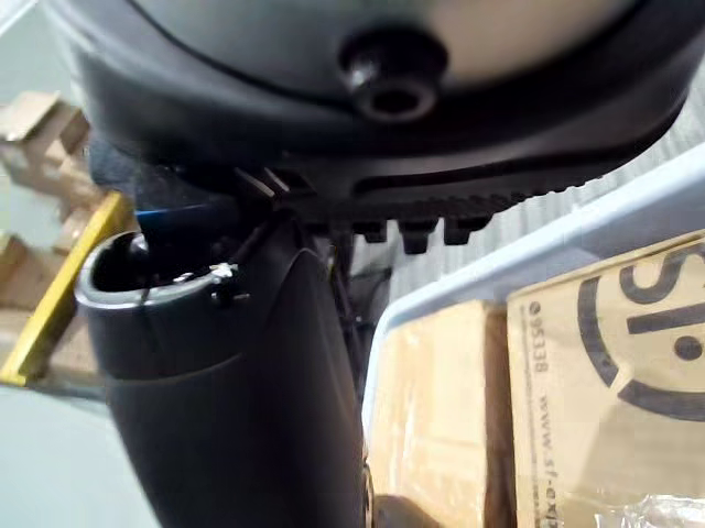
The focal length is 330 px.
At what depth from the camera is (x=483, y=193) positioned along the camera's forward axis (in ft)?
0.232

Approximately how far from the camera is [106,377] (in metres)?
0.052

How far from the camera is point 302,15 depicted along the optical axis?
43mm

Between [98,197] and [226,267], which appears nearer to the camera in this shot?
[226,267]

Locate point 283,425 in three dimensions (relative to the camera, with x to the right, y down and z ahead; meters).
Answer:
(-0.014, 0.029, 0.061)

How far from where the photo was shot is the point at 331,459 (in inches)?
2.83

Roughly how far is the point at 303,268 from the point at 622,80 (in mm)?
61

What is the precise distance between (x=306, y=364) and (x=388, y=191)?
0.039m

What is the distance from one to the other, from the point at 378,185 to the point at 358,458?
68 millimetres

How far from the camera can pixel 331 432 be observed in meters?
0.072

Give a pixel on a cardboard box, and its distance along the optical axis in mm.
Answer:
(617, 373), 161 mm

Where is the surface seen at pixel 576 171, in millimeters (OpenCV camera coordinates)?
(43, -19, 65)

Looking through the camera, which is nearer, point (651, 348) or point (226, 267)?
point (226, 267)

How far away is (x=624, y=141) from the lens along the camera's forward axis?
2.36 inches

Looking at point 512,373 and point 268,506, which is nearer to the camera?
point 268,506

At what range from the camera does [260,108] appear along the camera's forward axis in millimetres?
52

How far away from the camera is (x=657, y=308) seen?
0.502 ft

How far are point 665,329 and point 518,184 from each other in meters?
0.140
